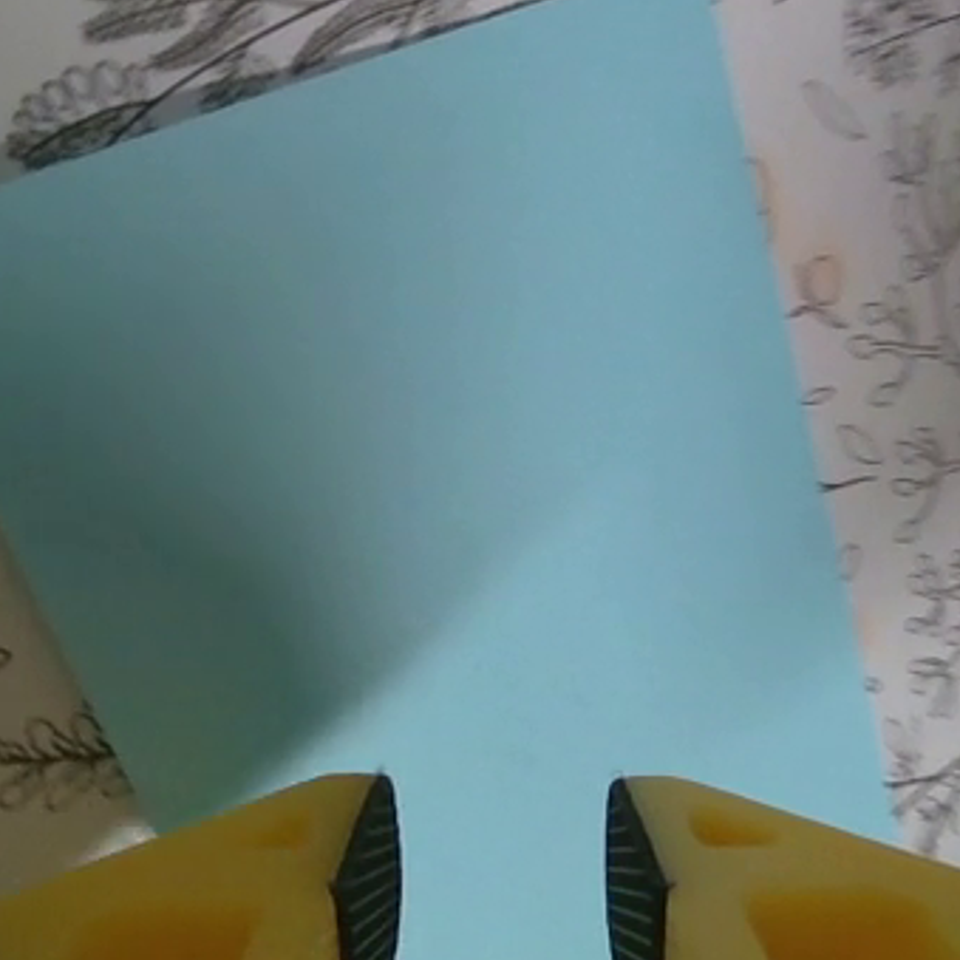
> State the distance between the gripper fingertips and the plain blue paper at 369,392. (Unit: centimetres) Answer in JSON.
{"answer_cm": 4.3}
